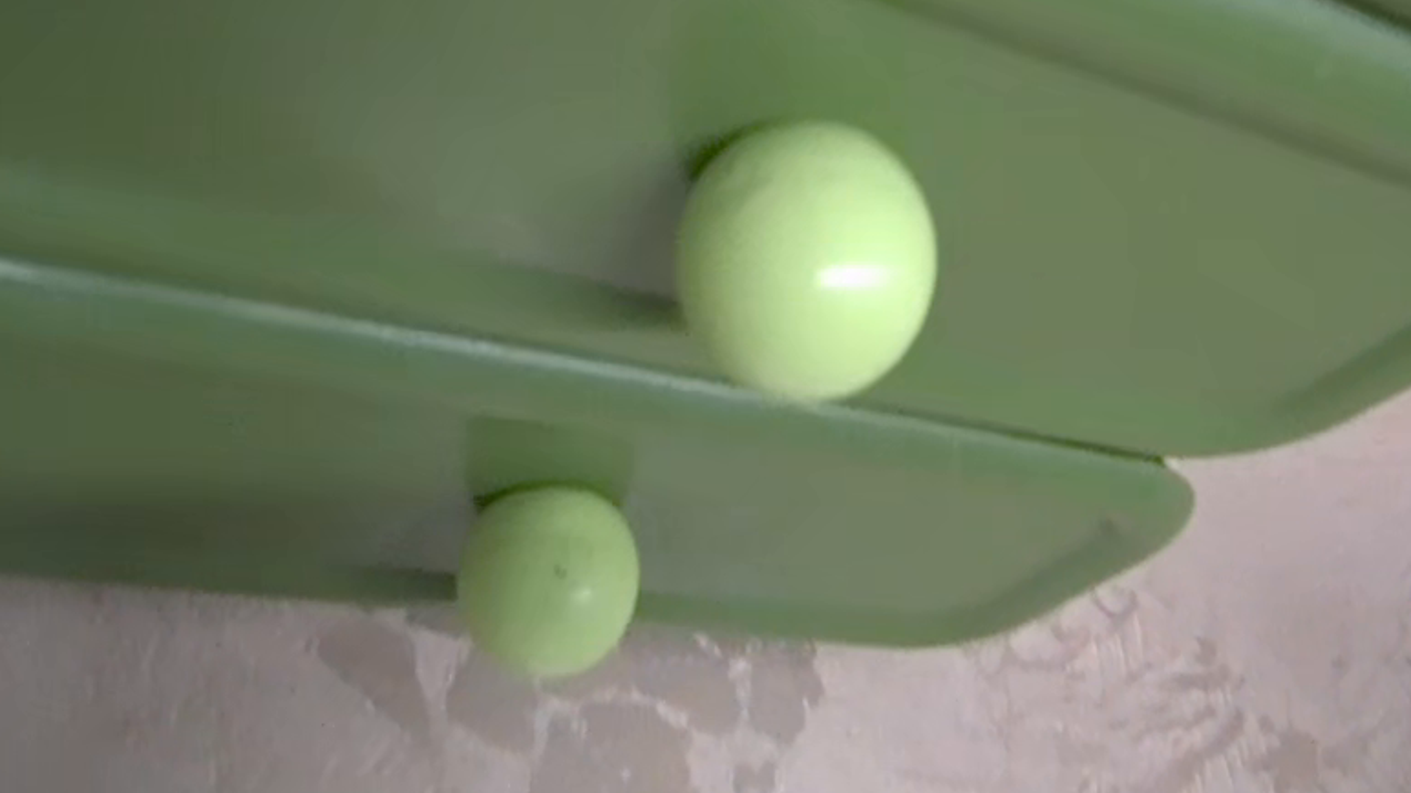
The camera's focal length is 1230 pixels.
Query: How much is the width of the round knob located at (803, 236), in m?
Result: 0.022
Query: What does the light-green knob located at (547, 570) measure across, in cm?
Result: 2.2
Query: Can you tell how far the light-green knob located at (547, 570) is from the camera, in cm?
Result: 15.1
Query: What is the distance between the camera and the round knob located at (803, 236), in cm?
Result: 10.1
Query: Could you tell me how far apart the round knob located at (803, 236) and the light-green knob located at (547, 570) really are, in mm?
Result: 70
